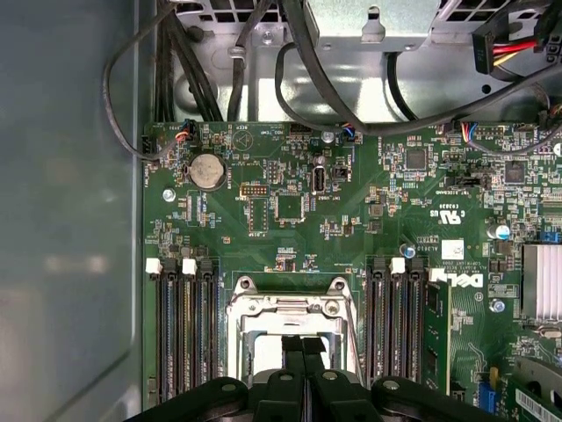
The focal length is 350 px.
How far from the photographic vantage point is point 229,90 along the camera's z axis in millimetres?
225

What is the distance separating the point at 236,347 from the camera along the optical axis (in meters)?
0.206

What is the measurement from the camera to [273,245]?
20.7cm

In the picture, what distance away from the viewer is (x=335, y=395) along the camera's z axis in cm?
9.6

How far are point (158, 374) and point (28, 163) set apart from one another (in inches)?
5.64

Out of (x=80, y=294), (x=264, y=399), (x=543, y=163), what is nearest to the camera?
(x=264, y=399)

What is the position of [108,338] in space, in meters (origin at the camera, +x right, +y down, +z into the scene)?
(-0.088, 0.063, 0.176)

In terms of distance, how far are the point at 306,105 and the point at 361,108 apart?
0.115ft

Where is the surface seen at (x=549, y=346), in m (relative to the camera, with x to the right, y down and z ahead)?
(0.158, 0.077, 0.202)

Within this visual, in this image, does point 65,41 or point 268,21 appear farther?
point 268,21

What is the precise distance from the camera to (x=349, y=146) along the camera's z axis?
205 mm

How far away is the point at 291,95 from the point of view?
22.0 centimetres

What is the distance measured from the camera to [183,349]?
0.206m

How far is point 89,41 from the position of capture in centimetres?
15.9

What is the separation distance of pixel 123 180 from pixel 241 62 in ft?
0.340

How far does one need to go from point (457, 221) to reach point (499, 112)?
7.7 cm

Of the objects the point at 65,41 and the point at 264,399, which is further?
the point at 65,41

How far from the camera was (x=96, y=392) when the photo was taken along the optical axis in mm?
164

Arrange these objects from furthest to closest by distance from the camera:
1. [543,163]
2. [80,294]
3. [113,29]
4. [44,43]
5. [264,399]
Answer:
[543,163]
[113,29]
[80,294]
[44,43]
[264,399]

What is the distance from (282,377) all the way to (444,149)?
0.162m

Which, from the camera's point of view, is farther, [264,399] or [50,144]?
[50,144]

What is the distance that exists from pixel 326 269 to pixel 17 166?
155 millimetres

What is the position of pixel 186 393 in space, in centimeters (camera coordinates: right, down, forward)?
(-2.8, 5.2, 10.1)
